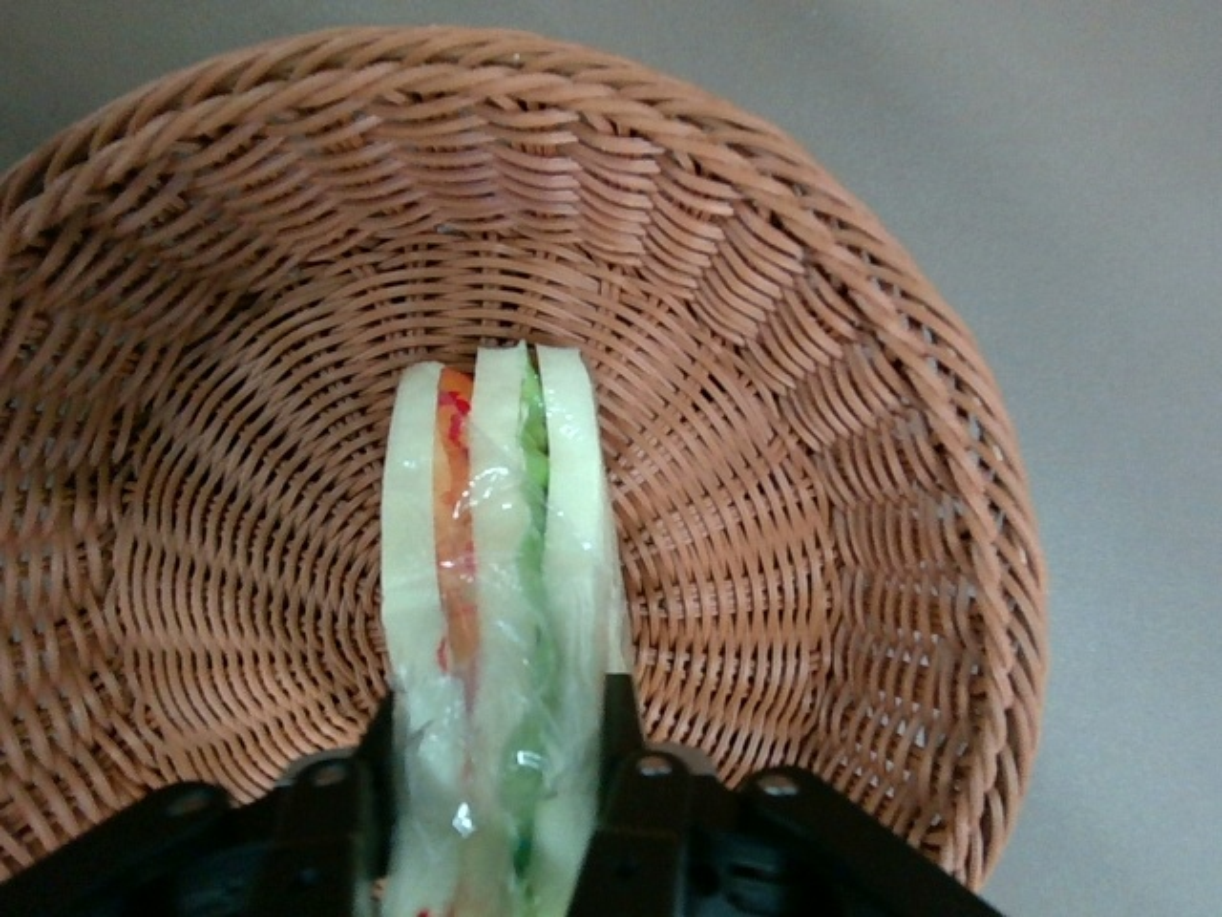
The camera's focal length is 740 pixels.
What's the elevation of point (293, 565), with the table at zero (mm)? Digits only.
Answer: 16
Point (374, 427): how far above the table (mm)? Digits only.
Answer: 15
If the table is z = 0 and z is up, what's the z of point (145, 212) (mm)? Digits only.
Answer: 45
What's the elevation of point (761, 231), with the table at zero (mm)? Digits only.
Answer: 50
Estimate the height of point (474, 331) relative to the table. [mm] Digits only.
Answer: 17
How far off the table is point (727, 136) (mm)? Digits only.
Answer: 56
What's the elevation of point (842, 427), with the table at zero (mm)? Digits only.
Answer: 30
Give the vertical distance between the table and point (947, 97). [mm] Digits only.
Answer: 0
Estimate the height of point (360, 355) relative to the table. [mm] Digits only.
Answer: 15
